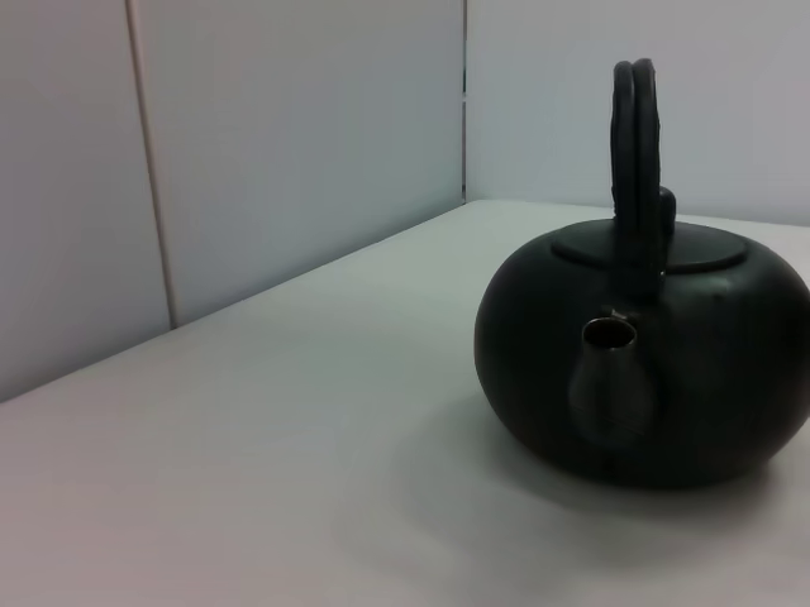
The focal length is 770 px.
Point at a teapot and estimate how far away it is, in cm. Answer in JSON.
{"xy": [658, 381], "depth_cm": 25.2}
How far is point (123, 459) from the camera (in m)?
0.33
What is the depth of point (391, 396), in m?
0.38
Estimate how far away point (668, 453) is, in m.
0.27
